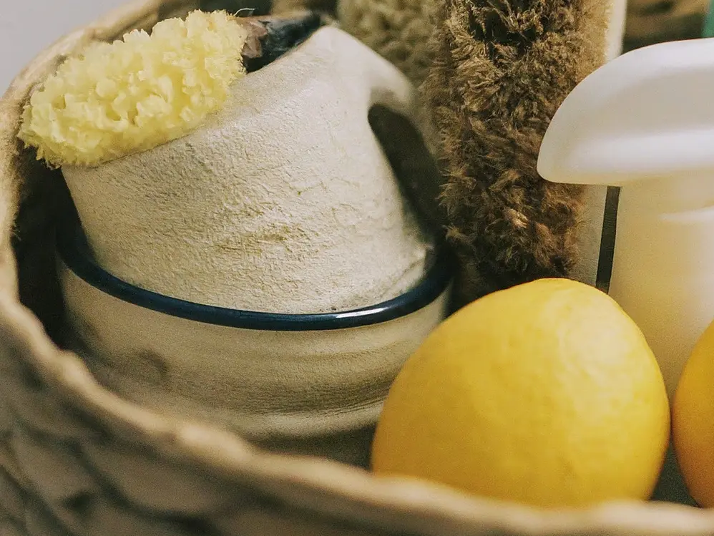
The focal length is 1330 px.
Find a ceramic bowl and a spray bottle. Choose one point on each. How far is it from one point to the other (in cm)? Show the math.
Ceramic bowl: at (249, 353), depth ≈ 36.7 cm
Spray bottle: at (705, 157), depth ≈ 36.8 cm
Difference in the image plane ≈ 13.7 cm
Depth difference = 36.8 - 36.7 = 0.1 cm
Total distance = √(difference in the image plane² + depth difference²) = √(13.7² + 0.1²) = 13.7 cm
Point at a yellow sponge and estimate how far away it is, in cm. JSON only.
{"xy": [134, 90], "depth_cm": 35.6}
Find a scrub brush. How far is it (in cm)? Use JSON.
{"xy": [521, 49], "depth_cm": 39.7}
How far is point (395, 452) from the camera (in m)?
0.33
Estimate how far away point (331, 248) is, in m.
0.39
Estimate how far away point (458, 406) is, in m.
0.32
